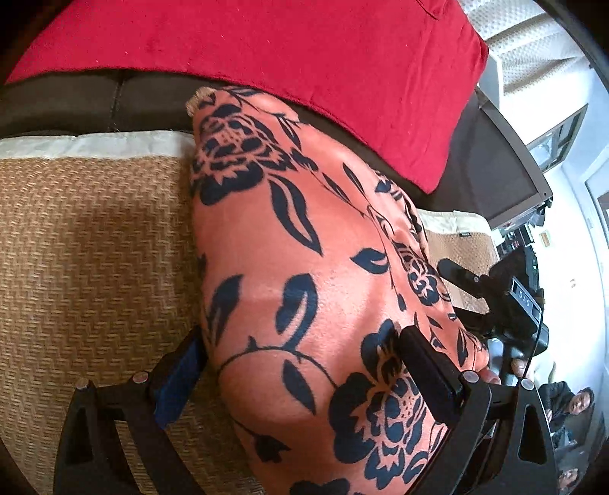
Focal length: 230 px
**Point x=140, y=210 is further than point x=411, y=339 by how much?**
Roughly 3 cm.

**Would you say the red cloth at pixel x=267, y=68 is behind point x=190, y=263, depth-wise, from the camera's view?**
Yes.

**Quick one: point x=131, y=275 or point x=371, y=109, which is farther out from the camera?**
Point x=371, y=109.

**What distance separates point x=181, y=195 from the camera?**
Roughly 15 cm.

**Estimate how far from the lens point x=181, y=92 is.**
Roughly 17 cm.

